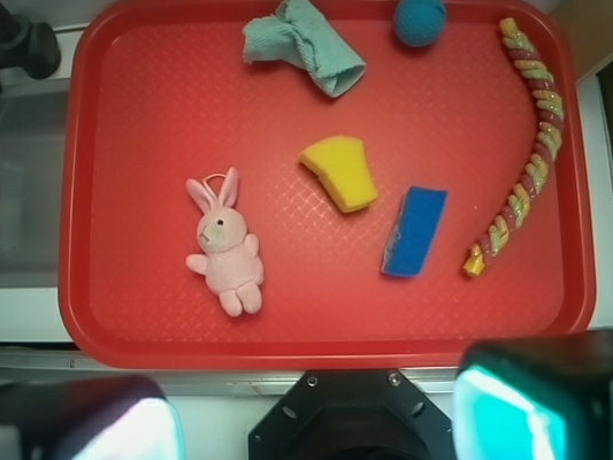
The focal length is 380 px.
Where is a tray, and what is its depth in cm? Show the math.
Pixel: (122, 317)
Edge pixels: (63, 179), (585, 179)
Apparent size = 585 - 63 = 522 px
Real size: about 40.4 cm
Depth = focal length * real size / apparent size = 380 * 40.4 / 522 = 29.4 cm
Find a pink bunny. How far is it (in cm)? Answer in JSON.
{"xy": [224, 246], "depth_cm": 25.7}
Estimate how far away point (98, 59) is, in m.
0.295
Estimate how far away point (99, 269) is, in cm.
28.5
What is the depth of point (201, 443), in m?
0.277
